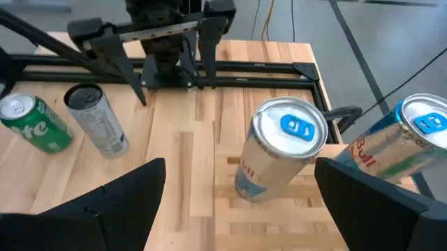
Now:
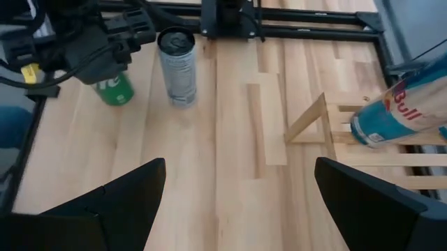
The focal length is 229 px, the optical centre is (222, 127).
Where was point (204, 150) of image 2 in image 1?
hidden
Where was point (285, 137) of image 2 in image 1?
[212, 186]
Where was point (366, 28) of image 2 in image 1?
[302, 77]
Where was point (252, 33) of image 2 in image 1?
[189, 84]
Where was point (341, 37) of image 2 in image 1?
[278, 86]
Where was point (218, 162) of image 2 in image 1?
hidden
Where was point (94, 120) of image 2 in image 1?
[19, 171]
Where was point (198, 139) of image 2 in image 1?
hidden
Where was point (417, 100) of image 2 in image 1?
[248, 158]
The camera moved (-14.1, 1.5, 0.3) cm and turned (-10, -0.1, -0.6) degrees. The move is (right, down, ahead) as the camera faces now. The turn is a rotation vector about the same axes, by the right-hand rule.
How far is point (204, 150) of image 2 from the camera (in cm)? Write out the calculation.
Same point in image 1: hidden, so can't triangulate
Estimated depth: about 42.9 cm
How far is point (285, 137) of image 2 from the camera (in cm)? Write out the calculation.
Same point in image 1: (212, 186)
Lens distortion: small
With the camera's turn undone = (212, 186) rotated by (10, 0.1, 0.6) degrees = (212, 145)
Disparity in x = 212 - 285 = -73 px
Pixels from centre = 212 - 222 = -10 px
Depth = (focal length * move right - pixels from centre * move ahead) / disparity = (229 * (-14.1) - (-10) * 0.3) / (-73) = (-3228.9 - (-3)) / (-73) = -3225.9 / (-73) = 44.2 cm
